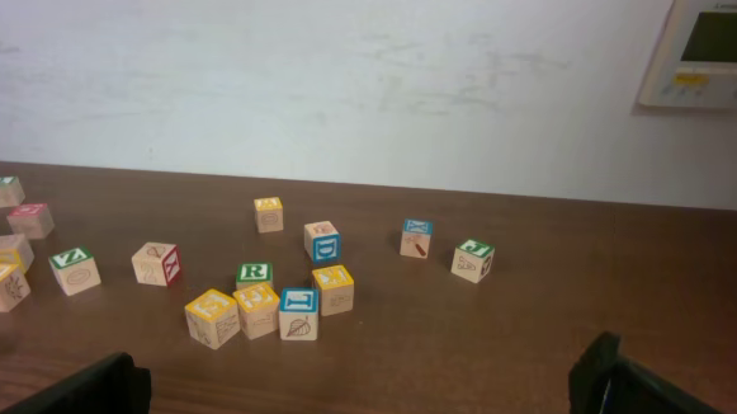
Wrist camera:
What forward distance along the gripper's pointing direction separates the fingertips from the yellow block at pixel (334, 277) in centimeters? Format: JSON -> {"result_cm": 24.6}
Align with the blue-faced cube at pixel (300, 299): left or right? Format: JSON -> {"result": "left"}
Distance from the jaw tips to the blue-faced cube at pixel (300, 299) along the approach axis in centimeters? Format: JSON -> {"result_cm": 21.3}
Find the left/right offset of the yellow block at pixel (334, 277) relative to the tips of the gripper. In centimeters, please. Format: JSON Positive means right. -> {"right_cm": -0.7}
